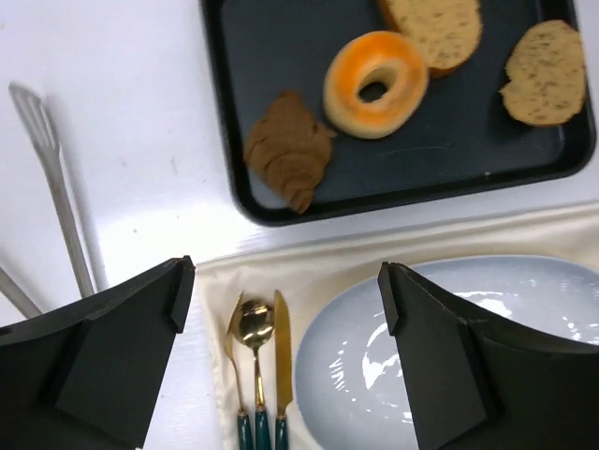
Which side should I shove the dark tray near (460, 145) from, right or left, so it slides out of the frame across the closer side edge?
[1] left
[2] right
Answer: 1
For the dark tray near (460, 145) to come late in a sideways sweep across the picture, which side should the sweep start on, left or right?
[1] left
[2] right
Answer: 1
